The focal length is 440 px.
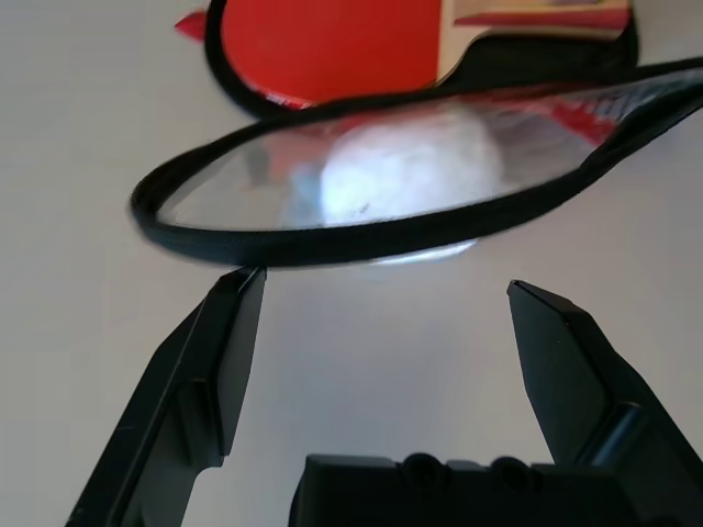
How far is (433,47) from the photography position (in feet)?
0.886

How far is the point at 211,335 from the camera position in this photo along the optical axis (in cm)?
8.9

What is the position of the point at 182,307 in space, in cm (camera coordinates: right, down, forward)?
(-9.4, 2.3, 24.1)

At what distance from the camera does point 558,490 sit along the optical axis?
0.192 feet

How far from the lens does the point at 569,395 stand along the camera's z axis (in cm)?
9.2

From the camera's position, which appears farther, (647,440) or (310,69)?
(310,69)

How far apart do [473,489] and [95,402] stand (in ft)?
0.762

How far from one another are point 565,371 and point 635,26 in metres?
0.284

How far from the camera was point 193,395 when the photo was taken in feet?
0.261

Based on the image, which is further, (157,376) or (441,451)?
(441,451)

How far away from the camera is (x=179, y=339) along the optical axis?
8.8cm

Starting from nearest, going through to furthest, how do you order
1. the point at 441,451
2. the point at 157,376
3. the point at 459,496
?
the point at 459,496, the point at 157,376, the point at 441,451

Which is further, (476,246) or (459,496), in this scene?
(476,246)

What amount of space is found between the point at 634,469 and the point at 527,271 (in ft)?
0.559

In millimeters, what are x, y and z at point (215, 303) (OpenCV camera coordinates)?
(-31, 9, 99)

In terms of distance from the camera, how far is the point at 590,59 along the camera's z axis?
0.265 meters

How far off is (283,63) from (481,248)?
0.568ft

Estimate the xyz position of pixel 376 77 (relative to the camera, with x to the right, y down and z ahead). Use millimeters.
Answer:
(15, -117, 267)

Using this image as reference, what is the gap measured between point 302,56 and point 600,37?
187 mm

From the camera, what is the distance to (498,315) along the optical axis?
233mm

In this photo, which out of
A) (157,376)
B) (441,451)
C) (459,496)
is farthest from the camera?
(441,451)

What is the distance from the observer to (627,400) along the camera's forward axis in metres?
0.078

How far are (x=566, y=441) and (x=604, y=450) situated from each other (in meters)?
0.011
